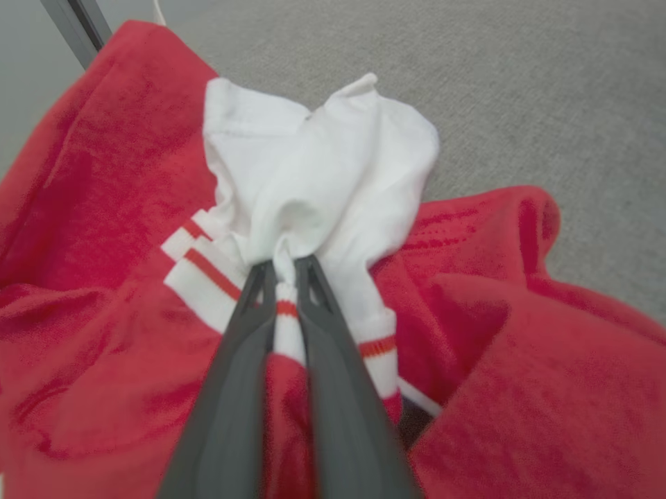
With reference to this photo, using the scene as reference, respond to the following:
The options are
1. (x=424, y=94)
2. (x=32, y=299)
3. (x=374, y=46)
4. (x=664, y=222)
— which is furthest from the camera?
(x=374, y=46)

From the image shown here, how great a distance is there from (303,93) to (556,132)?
10.3 centimetres

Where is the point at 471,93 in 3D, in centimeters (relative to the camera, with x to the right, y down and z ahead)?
(5.8, -6.6, 14.7)

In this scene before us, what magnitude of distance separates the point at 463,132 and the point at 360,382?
110 millimetres

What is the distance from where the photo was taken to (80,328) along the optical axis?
9.8cm

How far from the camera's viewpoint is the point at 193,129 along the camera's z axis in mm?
118

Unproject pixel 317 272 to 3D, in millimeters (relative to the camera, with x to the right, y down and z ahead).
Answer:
(-4, 6, 90)

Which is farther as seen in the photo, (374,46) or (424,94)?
(374,46)

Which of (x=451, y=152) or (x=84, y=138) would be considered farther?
(x=451, y=152)

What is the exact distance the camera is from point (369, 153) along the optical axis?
0.11 metres

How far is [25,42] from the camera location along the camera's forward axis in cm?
35.1

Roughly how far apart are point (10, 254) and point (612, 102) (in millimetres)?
224

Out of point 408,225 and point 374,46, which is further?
point 374,46

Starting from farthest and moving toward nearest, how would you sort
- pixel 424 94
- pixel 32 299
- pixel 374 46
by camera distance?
pixel 374 46 > pixel 424 94 > pixel 32 299

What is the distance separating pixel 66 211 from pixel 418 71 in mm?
153

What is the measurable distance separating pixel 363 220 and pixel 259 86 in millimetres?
97

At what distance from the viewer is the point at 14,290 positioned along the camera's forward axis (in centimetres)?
9.4

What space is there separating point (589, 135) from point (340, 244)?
10.7cm

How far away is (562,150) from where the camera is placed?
0.429ft

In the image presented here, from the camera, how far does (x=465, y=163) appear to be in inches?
5.05

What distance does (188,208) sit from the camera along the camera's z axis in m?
0.12

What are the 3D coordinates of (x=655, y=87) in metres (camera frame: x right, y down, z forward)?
(0.135, -0.068, 0.148)

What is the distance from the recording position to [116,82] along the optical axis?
10.0cm
